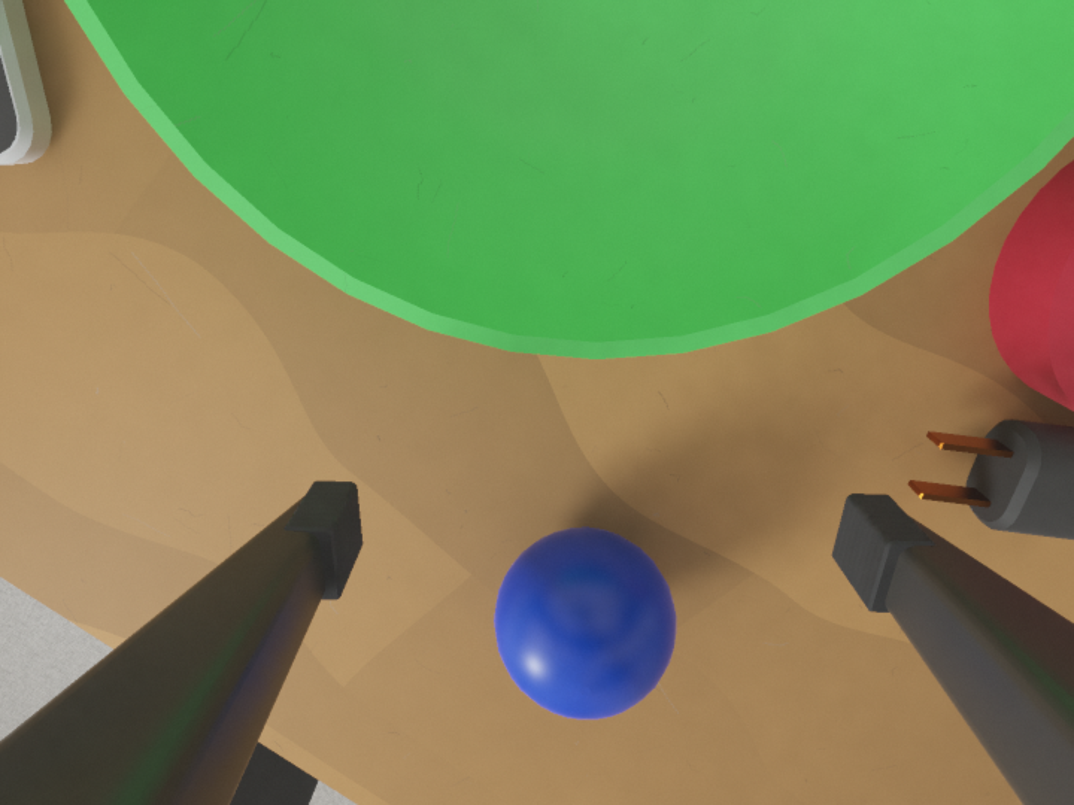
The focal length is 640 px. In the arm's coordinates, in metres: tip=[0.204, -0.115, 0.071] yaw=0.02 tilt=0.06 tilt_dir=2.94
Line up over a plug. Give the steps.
Plug: pixel (1013, 477)
Going straight down, the gripper lands at: (596, 445)
Gap right in the picture ≈ 0.090 m
Gap up in the picture ≈ 0.004 m
Picture right, in the arm's axes = (cos(yaw), sin(yaw)) = (cos(0.02), sin(0.02)) = (1.000, 0.020)
Picture up, in the arm's axes = (-sin(yaw), cos(yaw)) = (-0.020, 1.000)
Move = gap right × picture right + gap up × picture up = 0.090 × (1.000, 0.020) + 0.004 × (-0.020, 1.000) = (0.090, 0.006) m
Target = tip + move = (0.204, -0.115) + (0.090, 0.006) = (0.294, -0.109) m
Distance to move = √(0.090² + 0.006²) = 0.090 m
Lined up to begin with (within 0.02 m)? 0.090 ≥ 0.02, so no
